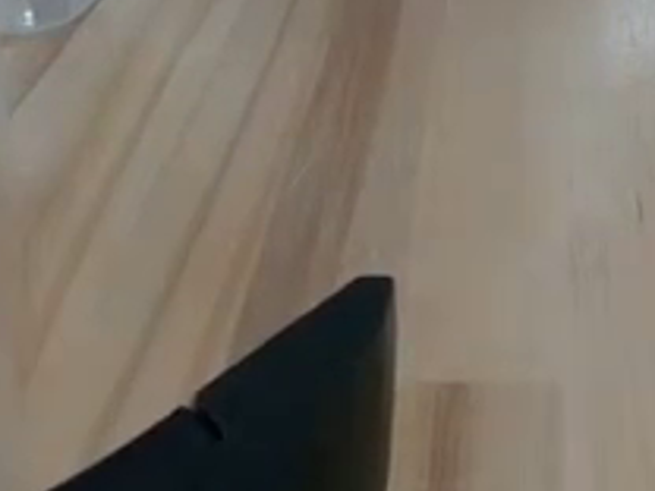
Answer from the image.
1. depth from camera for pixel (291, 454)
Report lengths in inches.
2.7 inches from the camera.
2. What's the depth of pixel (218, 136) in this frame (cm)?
Approximately 38.3 centimetres.
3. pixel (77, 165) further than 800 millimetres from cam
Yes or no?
No
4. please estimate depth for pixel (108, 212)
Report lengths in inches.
Looks like 14.0 inches.
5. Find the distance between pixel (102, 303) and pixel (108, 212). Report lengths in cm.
4.5 centimetres or so.
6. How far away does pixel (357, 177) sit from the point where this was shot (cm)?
Maybe 35.2 centimetres.
